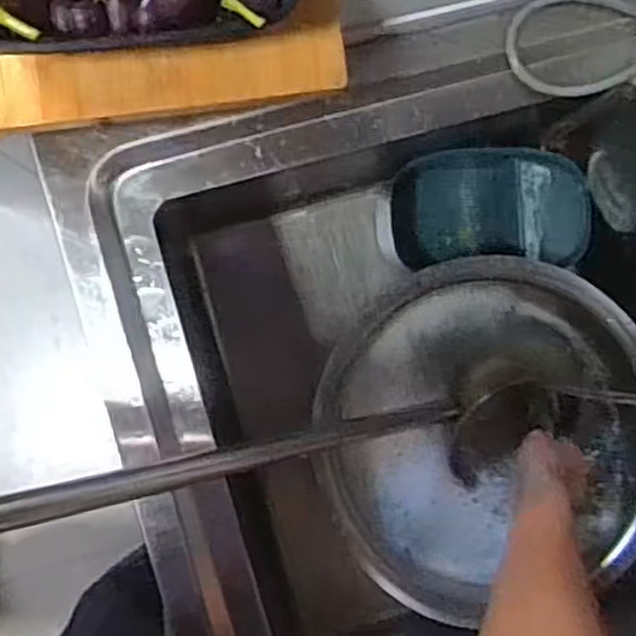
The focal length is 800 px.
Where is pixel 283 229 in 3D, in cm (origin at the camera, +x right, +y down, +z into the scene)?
(-3.6, -9.4, 85.3)

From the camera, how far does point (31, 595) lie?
1472mm

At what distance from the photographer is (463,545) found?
814 mm

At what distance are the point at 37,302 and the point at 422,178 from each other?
2.741ft

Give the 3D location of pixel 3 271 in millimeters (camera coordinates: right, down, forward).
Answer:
(-545, -81, 1423)

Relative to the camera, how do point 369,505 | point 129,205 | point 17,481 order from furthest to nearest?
point 17,481
point 369,505
point 129,205

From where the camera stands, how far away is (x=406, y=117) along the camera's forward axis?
650 millimetres

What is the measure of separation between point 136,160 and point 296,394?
32.7 centimetres

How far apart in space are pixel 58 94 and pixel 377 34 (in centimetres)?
23.9

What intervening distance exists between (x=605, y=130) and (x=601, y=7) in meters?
0.14

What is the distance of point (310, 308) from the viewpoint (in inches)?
33.83

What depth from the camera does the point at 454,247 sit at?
2.876 ft

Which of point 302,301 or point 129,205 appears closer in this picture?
point 129,205

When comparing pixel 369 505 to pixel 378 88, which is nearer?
pixel 378 88

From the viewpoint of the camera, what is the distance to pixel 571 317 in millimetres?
823

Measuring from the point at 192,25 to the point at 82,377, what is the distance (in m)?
1.08

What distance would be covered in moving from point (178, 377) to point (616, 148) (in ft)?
1.48

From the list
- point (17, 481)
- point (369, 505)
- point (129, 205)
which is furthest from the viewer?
point (17, 481)

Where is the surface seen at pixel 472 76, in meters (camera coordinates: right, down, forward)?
(0.126, -0.196, 0.644)

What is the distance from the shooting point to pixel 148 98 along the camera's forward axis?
511mm

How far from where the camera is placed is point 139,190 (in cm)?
62.2

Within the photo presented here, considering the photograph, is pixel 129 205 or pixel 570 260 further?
pixel 570 260

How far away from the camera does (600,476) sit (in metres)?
0.83
